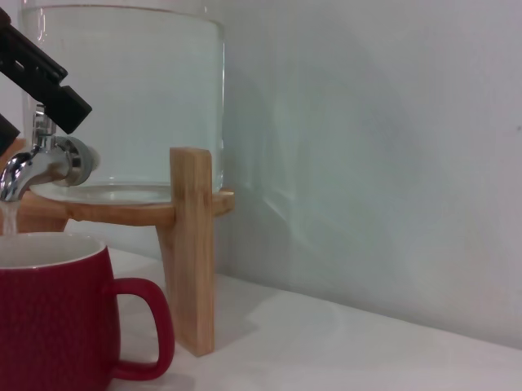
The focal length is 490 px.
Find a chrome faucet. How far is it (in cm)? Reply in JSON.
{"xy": [57, 159], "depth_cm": 31.8}
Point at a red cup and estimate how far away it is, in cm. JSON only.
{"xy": [60, 288], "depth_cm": 25.7}
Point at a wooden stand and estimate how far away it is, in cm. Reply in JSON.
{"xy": [183, 224], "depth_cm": 33.8}
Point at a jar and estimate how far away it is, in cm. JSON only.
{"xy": [142, 60], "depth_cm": 33.5}
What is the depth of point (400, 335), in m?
0.397
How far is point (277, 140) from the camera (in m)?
0.472
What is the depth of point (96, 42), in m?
0.329
